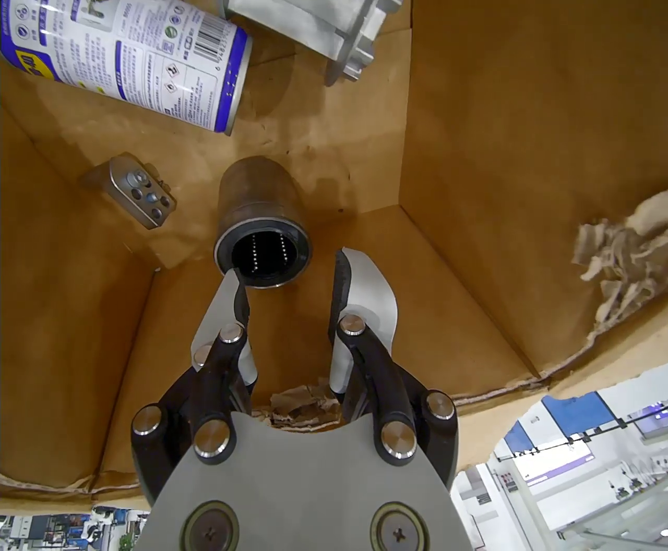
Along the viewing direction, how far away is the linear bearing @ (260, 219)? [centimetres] Around 12.7 cm
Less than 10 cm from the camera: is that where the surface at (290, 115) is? No
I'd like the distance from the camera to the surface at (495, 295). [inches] Around 5.0 in
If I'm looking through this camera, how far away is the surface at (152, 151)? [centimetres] Around 15.0 cm
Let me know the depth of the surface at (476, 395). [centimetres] Around 11.6 cm
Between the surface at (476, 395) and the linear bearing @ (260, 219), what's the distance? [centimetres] Around 13.4 cm
